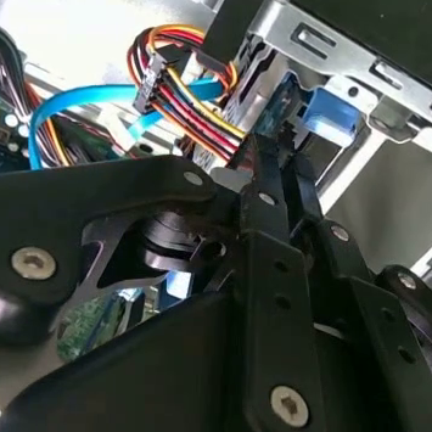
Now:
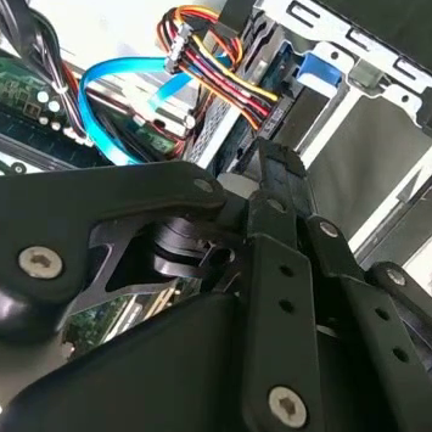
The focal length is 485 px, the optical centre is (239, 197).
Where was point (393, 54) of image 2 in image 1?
[430, 92]
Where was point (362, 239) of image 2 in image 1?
hidden
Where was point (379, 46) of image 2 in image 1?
[411, 82]
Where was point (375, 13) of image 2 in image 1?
[410, 42]
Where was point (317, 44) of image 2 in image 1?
[330, 78]
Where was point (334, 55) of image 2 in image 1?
[352, 91]
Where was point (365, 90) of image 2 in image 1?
[390, 133]
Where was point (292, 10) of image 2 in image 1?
[299, 36]
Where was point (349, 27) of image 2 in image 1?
[374, 58]
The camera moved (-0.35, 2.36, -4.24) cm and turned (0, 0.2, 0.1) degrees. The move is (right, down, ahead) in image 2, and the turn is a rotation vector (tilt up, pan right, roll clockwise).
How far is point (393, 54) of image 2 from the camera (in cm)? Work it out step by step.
In image 1: (430, 92)
Lens distortion: small
Without the rotation = (430, 92) rotated by (0, -0.2, -0.1) degrees = (428, 92)
Parallax in y = 92 - 54 = 38 px
Pixels from centre = 92 - 197 = -105 px
Depth = (focal length * move down - pixels from centre * move ahead) / parallax = (485 * 2.36 - (-105) * (-4.24)) / 38 = (1144.6 - 445.2) / 38 = 699.4 / 38 = 18.4 cm
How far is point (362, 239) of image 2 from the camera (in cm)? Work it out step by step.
In image 1: hidden, so can't triangulate
Estimated depth: about 22.7 cm
